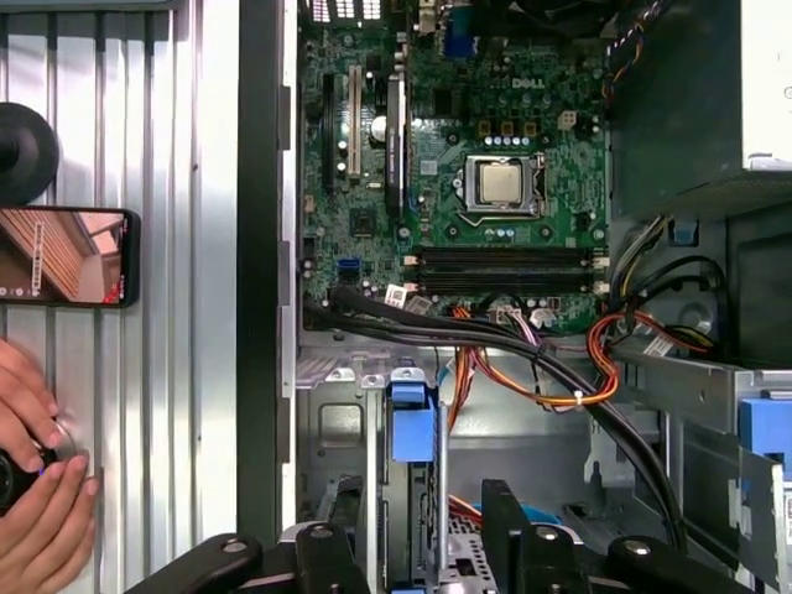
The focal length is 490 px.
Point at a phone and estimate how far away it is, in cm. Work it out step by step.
Position in the image: (67, 256)
Endpoints: (68, 305), (70, 208)
Size in pixels = √((70 - 68)² + (305 - 208)²) = 97 px
Actual size ≈ 7.8 cm
Depth = focal length · actual size / size in pixels = 490 · 7.8 / 97 = 39.4 cm
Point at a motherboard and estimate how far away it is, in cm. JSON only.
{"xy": [454, 154], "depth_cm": 39.1}
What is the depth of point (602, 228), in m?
0.394
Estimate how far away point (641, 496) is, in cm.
34.4
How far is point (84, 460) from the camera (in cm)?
39.2
